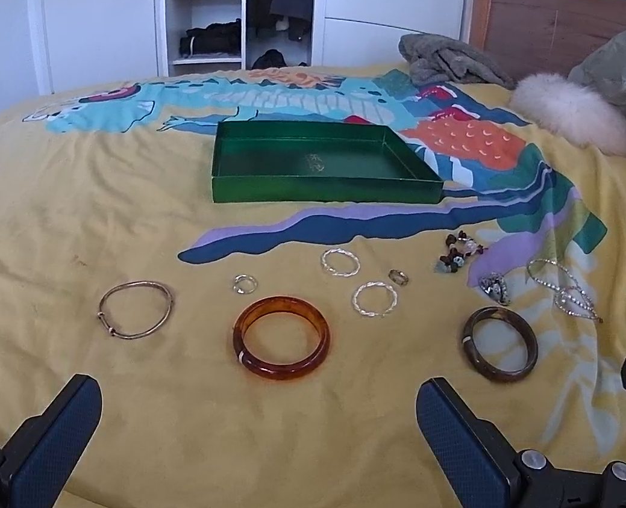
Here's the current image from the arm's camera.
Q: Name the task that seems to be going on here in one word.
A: Sorting
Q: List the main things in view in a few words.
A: Bangles, rings, beaded jewellery, tray, patterned bedspread, gripper
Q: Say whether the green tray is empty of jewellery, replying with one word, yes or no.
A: Yes
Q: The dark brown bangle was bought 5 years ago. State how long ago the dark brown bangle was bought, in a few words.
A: 5 years ago
Q: What is the distance between the camera and the yellow bedspread seen at x=21, y=244? Roughly is fine.
A: Approximately 325 millimeters
